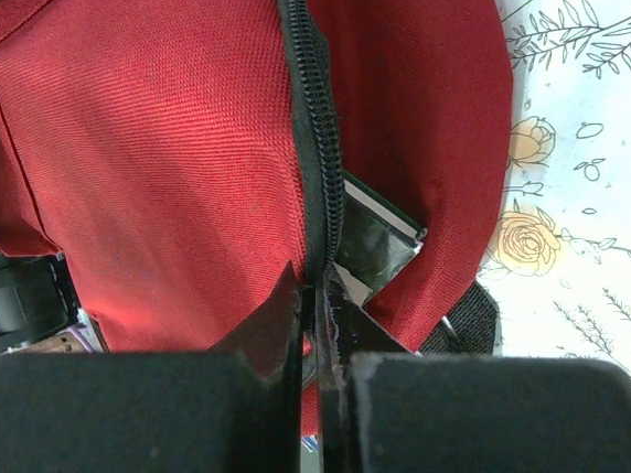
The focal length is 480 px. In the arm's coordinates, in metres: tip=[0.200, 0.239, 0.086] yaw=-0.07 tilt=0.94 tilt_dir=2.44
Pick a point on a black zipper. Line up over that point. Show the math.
Black zipper: at (316, 131)
Going straight down, the gripper lands at: (409, 230)
Error right in the picture ≈ 0.007 m (measured in the arm's xy plane; from this camera angle, the point appears left of the landing spot)
Error up in the picture ≈ 0.047 m
Picture right, in the arm's axes = (cos(yaw), sin(yaw)) = (cos(-0.07), sin(-0.07)) = (0.998, -0.070)
Picture up, in the arm's axes = (-sin(yaw), cos(yaw)) = (0.070, 0.998)
Move = error right * picture right + error up * picture up = 0.007 * (0.998, -0.070) + 0.047 * (0.070, 0.998) = (0.010, 0.046) m
Target = tip + move = (0.200, 0.239) + (0.010, 0.046) = (0.210, 0.285) m
Distance to move = sqrt(0.010^2 + 0.046^2) = 0.047 m
Already lined up (within 0.02 m)? 0.047 >= 0.02, so no
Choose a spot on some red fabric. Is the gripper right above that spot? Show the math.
Red fabric: at (107, 100)
Going straight down, the gripper lands at: (409, 230)
Error right in the picture ≈ -0.077 m
Error up in the picture ≈ 0.049 m
Picture right, in the arm's axes = (cos(yaw), sin(yaw)) = (cos(-0.07), sin(-0.07)) = (0.998, -0.070)
Picture up, in the arm's axes = (-sin(yaw), cos(yaw)) = (0.070, 0.998)
Move = error right * picture right + error up * picture up = -0.077 * (0.998, -0.070) + 0.049 * (0.070, 0.998) = (-0.073, 0.054) m
Target = tip + move = (0.200, 0.239) + (-0.073, 0.054) = (0.127, 0.293) m
Distance to move = sqrt((-0.073)^2 + 0.054^2) = 0.091 m
Lined up (within 0.02 m)? 0.091 >= 0.02, so no
